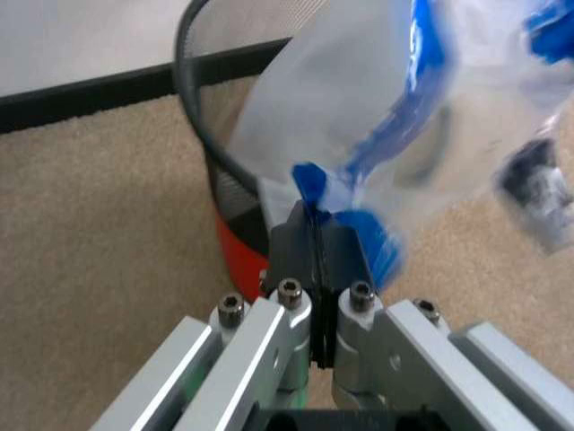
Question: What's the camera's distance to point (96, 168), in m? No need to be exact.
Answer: 0.47 metres

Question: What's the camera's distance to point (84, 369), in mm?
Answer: 360 millimetres

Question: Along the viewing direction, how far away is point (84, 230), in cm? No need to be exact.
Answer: 43 centimetres

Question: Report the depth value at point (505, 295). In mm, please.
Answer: 487 millimetres

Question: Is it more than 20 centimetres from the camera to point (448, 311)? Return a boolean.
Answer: true

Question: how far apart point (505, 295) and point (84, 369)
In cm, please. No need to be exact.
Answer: 64 centimetres

